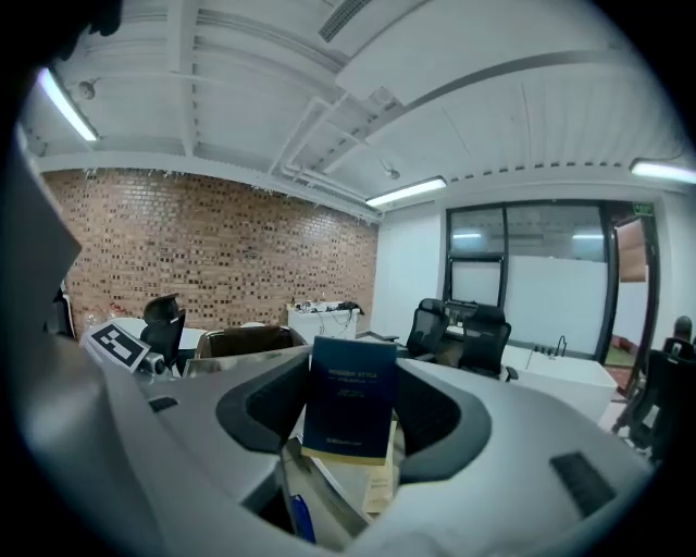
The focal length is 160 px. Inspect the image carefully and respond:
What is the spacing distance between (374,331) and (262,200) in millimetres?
3112

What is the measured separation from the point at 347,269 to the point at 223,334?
2.446 m

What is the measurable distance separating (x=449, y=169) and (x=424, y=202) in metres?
0.786

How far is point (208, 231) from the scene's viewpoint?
1.618m

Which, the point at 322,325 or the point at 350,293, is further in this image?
the point at 350,293

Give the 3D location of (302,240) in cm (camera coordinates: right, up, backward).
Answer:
(-70.7, 52.3, -242.4)

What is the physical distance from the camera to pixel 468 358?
1.363 metres

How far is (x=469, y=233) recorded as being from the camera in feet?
7.416

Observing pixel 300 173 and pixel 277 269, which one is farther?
pixel 277 269

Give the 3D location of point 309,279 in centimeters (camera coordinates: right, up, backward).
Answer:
(-62.9, -6.4, -254.9)

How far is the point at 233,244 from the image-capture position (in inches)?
72.07

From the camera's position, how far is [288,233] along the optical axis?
227.7 centimetres

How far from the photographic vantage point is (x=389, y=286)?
3071mm

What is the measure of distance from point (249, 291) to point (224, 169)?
1643 millimetres

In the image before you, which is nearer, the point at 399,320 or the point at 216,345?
the point at 216,345

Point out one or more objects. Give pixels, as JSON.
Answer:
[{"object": "dark blue box", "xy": [349, 401]}]

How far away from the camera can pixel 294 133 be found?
1.094 meters

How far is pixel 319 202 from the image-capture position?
2.433m
